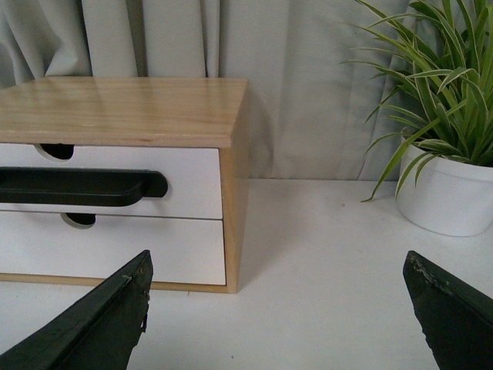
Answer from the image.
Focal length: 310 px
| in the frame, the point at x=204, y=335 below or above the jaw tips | below |
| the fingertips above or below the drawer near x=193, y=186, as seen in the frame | below |
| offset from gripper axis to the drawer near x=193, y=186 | left 6.0 centimetres, down 7.8 centimetres |
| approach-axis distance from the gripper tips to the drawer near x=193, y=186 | 18.5 centimetres |
